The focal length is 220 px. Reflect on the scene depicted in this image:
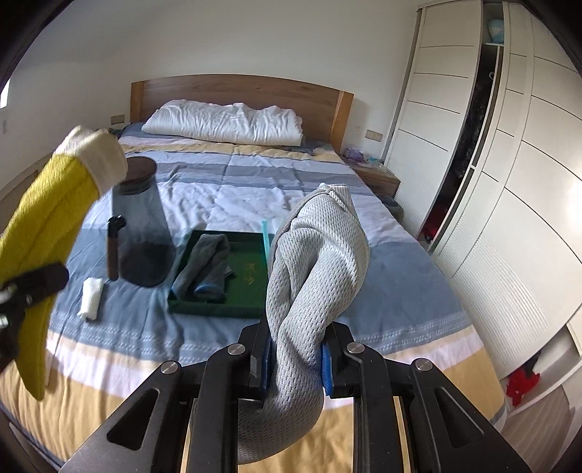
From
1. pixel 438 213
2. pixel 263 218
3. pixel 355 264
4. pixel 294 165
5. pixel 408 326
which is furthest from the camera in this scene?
pixel 438 213

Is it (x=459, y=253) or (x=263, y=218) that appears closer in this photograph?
(x=263, y=218)

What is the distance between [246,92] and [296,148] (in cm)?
68.7

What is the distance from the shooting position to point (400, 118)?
166.2cm

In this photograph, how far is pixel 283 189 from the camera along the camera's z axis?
89.9 centimetres

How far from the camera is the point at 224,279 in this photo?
47.1cm

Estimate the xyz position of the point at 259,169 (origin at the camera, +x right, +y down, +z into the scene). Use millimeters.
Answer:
(-161, -392, 1045)

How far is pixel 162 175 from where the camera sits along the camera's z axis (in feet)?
2.758

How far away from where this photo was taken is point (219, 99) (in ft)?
4.721

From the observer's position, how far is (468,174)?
45.23 inches

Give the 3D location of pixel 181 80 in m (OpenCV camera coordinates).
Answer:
(-0.878, -1.348, 1.266)

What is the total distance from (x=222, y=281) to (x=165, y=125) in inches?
52.35

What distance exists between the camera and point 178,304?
14.96 inches

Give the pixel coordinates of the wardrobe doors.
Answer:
[546, 189]

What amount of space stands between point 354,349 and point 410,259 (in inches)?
26.56

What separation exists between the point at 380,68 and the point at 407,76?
282 mm

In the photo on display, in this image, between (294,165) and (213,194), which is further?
(294,165)

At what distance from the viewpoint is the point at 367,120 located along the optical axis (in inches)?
68.78
